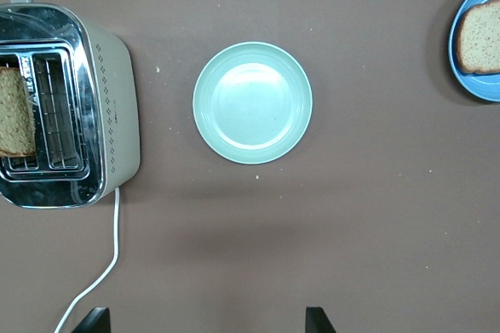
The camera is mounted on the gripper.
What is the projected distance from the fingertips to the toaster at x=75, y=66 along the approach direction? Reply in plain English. 24.4 cm forward.
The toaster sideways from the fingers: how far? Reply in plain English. 17.5 cm to the left to line up with the toaster.
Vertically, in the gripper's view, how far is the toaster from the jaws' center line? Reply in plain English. That's 18.8 cm up, gripper frame.
